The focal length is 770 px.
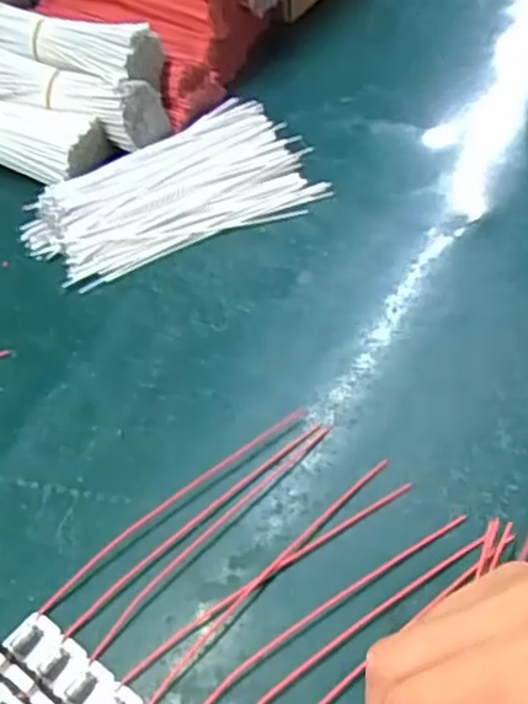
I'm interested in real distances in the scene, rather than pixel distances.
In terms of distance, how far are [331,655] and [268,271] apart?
21.3cm

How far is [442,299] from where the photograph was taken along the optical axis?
390mm

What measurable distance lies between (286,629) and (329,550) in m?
0.04

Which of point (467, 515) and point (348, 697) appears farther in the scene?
point (467, 515)

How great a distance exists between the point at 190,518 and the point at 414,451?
0.335 ft

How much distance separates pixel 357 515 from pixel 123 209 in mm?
227

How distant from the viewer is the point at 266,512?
0.32 meters

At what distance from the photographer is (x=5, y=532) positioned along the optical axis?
31.8 cm

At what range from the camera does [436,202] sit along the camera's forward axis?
0.44 meters

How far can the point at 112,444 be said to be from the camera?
347 millimetres

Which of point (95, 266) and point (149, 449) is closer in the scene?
point (149, 449)

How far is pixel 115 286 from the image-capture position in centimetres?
41.5

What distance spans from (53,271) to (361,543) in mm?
231

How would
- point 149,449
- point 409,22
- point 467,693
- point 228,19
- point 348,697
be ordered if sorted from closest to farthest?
point 467,693, point 348,697, point 149,449, point 228,19, point 409,22

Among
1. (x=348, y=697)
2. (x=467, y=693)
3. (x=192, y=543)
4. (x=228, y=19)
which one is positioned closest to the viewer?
(x=467, y=693)

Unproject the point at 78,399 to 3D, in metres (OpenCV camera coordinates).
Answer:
(-0.089, 0.023, 0.366)

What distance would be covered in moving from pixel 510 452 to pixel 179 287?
190mm

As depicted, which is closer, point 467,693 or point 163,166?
point 467,693

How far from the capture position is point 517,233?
432 millimetres

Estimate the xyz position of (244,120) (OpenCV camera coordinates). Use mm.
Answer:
(-12, -140, 489)

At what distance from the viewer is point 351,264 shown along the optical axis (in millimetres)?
415

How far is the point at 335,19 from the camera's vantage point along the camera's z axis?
58.7 centimetres

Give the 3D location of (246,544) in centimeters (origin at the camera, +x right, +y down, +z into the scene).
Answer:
(-0.7, 7.9, 30.9)
